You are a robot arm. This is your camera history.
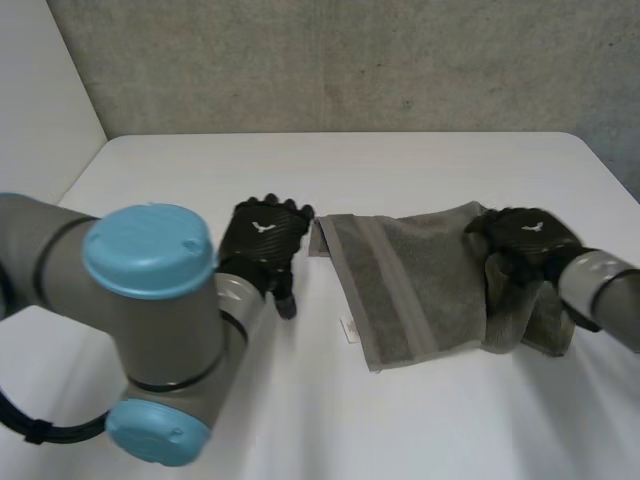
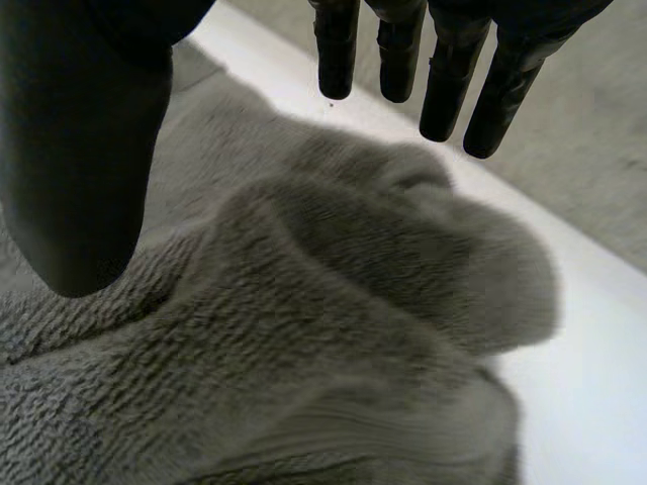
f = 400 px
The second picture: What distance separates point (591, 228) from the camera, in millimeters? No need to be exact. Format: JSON {"result_mm": 556}
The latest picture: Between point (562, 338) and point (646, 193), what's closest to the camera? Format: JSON {"result": "point (562, 338)"}
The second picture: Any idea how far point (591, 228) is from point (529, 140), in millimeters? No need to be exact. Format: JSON {"result_mm": 152}
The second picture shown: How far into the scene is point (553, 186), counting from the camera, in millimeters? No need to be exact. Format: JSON {"result_mm": 567}
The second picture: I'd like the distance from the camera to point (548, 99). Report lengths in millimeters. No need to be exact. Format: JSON {"result_mm": 540}
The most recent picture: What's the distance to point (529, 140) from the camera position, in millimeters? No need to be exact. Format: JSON {"result_mm": 567}
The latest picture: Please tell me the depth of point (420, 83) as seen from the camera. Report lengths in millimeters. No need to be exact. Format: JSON {"result_mm": 622}
